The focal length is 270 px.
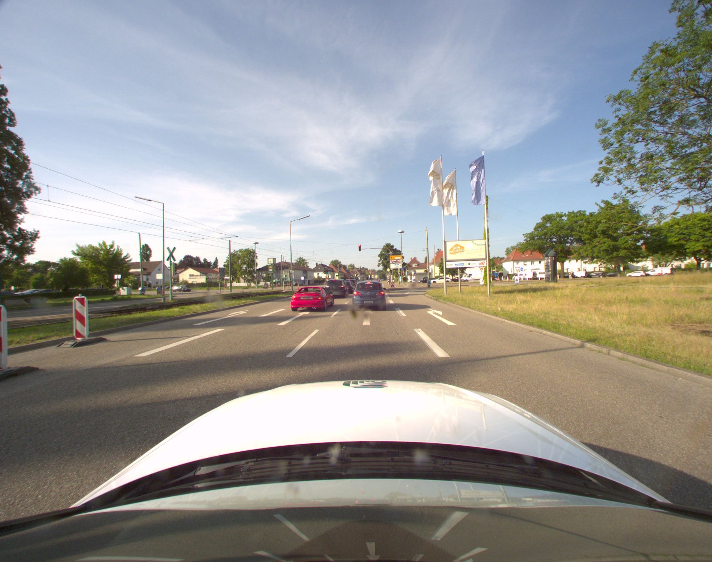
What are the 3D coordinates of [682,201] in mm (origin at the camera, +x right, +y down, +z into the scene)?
(10693, -2578, 8862)

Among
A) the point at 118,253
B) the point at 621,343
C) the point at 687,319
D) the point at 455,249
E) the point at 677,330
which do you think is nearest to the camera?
the point at 621,343

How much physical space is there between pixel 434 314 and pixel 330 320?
455 centimetres

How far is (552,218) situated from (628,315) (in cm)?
5370

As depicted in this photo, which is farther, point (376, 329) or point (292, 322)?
point (292, 322)

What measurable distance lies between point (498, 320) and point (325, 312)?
727 centimetres

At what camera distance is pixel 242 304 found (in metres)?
16.2

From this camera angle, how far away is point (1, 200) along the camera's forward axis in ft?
84.5

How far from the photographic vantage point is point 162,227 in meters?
22.2

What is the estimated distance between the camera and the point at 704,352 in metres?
4.82

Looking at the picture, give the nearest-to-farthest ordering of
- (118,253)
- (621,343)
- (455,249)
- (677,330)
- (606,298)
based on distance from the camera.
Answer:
(621,343)
(677,330)
(606,298)
(455,249)
(118,253)

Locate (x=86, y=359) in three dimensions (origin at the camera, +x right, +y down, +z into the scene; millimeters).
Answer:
(-5405, 1568, 5251)

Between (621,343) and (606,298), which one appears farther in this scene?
(606,298)

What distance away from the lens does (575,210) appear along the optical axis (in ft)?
172

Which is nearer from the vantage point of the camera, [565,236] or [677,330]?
[677,330]

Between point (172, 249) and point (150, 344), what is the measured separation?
20.5m

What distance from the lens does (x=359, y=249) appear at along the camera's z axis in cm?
4649

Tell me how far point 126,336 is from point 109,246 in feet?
198

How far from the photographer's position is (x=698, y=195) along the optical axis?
9543 mm

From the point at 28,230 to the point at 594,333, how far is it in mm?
46592

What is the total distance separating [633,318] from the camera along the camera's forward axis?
29.0 feet

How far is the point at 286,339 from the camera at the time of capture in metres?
6.83

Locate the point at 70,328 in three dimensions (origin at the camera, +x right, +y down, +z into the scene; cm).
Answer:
(-878, 146, 805)
